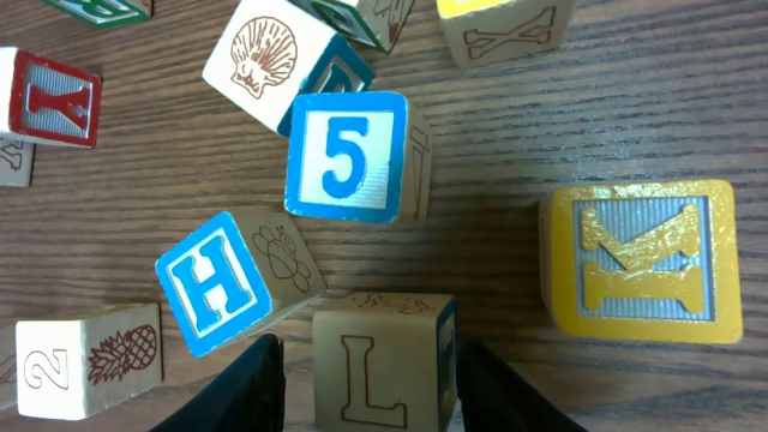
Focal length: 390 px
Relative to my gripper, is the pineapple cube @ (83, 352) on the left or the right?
Left
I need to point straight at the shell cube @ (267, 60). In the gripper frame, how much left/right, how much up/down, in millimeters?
29 mm left; 66 mm up
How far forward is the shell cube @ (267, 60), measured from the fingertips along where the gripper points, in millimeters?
33 mm
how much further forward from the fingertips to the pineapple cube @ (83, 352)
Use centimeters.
1.8 cm
